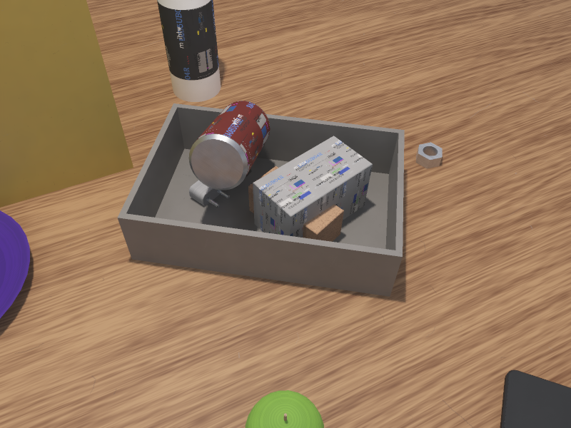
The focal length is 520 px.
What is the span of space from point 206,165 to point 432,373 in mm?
318

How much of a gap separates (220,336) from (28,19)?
1.225 ft

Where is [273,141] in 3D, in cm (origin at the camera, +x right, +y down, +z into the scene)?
(-1.7, -9.7, 69.1)

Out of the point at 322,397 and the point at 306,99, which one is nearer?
the point at 322,397

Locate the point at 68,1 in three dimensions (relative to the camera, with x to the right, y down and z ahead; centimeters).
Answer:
(-21.8, -21.3, 52.0)

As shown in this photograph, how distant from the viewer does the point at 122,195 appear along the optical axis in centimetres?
67.2

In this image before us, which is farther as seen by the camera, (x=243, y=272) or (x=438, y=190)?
(x=438, y=190)

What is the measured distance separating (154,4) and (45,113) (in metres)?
0.500

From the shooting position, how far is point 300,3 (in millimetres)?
1011

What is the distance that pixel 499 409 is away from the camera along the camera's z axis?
0.498m

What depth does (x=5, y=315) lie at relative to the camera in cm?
55.4

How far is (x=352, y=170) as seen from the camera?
0.600 metres

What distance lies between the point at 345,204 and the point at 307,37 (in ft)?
1.427

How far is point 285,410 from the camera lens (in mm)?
431

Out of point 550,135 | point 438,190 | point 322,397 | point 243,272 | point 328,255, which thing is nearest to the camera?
point 322,397

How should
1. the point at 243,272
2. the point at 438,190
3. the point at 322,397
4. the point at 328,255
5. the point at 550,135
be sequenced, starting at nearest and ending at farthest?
the point at 322,397 < the point at 328,255 < the point at 243,272 < the point at 438,190 < the point at 550,135

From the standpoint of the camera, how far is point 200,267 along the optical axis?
595mm

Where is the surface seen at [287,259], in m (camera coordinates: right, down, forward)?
(0.002, 0.049, 0.556)

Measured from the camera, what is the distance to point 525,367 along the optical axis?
1.726 ft

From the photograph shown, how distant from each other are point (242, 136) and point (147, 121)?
0.880ft

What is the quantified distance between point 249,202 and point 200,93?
24.3 cm

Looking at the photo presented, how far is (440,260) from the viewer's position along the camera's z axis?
0.612m
